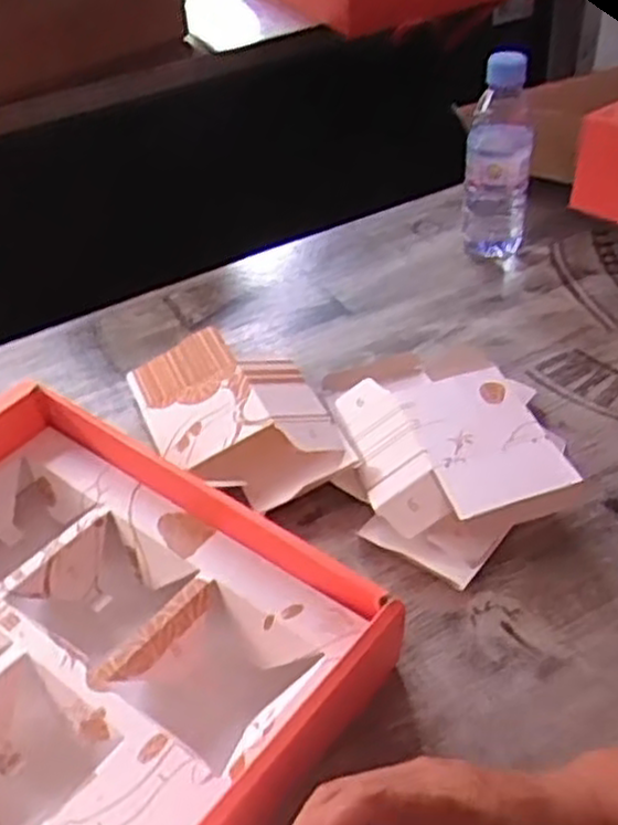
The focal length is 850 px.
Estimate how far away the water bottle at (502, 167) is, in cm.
78.5
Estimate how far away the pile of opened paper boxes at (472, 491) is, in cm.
60.2
